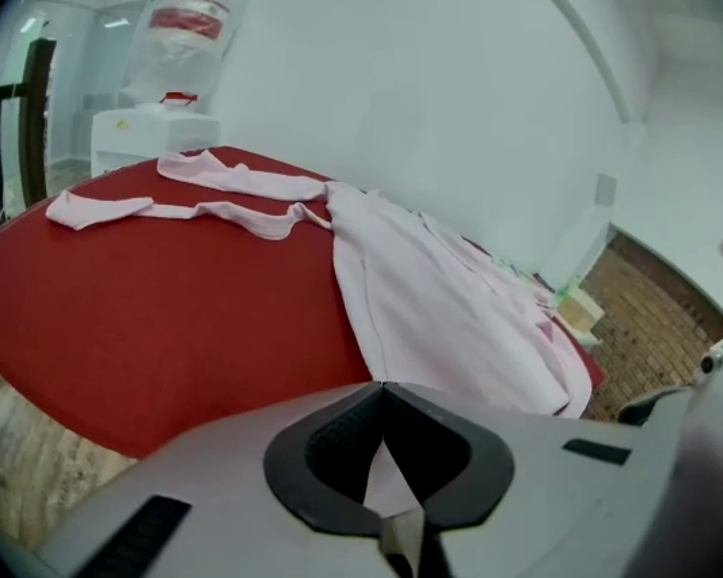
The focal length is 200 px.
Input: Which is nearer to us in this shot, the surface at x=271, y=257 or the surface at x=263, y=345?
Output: The surface at x=263, y=345
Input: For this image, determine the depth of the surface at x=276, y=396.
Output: Approx. 10.0 centimetres
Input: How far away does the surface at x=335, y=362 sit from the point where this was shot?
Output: Approx. 13.1 centimetres
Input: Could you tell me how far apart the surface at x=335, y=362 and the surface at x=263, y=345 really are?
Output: Approx. 4.7 centimetres
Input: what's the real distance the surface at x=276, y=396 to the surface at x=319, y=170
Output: Approx. 75.1 centimetres
